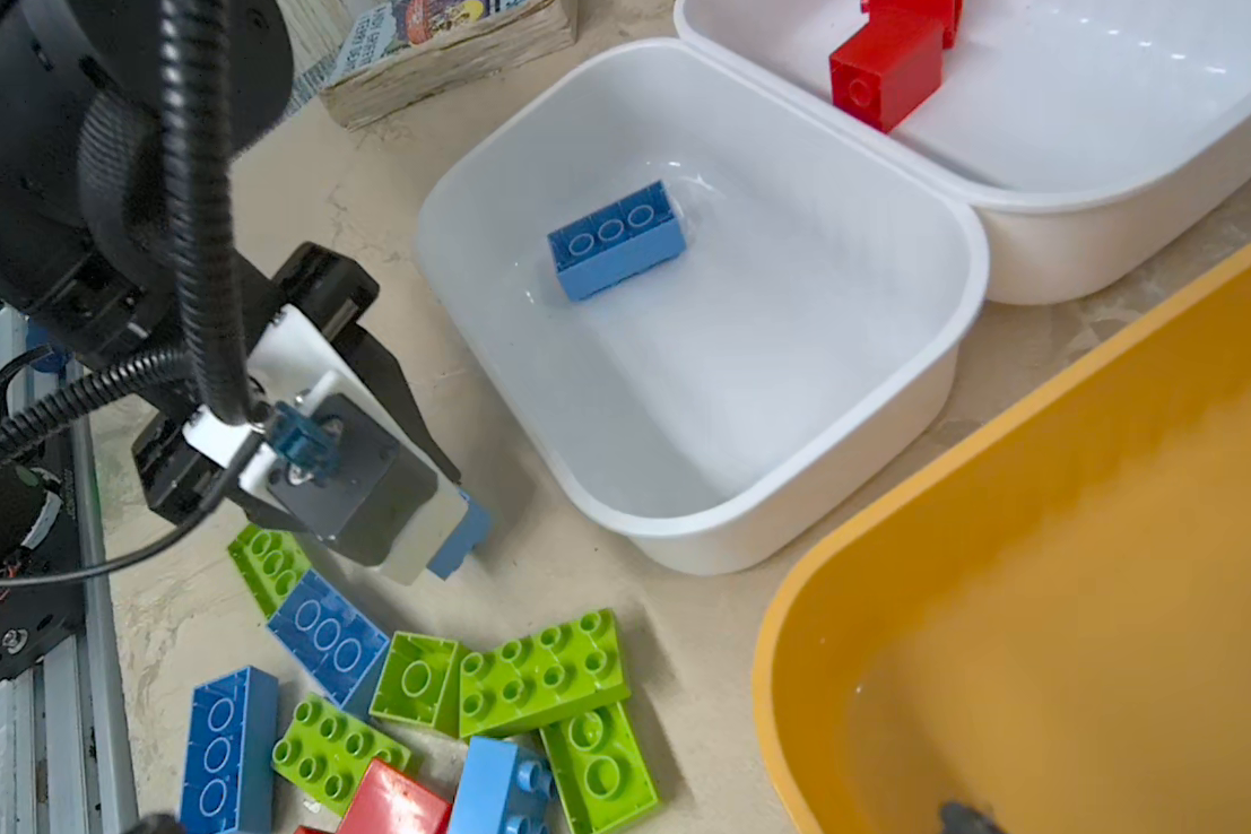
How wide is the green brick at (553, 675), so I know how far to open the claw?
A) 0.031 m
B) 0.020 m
A)

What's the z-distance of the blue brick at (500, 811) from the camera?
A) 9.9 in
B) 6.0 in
A)

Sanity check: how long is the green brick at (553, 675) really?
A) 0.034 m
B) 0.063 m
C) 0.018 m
B)

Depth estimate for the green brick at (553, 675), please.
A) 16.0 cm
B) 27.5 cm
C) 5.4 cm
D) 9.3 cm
B)

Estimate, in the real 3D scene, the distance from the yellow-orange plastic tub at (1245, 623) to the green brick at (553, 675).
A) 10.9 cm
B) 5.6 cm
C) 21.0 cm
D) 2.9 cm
C)

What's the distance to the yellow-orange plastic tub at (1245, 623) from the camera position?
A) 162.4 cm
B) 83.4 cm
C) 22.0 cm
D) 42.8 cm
C)

